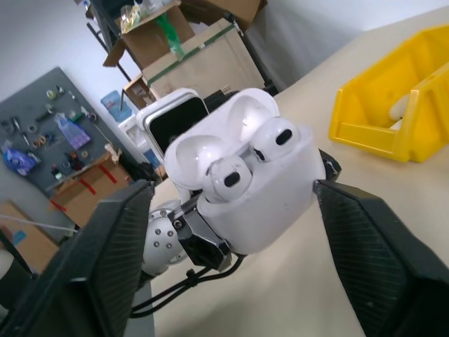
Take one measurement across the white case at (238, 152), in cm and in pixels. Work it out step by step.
True size: about 5.8 cm
Opposite edges: (208, 116), (295, 219)
Size in the image = sqrt((295 - 208)^2 + (219 - 116)^2) = 135 px
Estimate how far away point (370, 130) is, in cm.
30.3
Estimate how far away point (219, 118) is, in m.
0.12
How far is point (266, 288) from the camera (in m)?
0.26
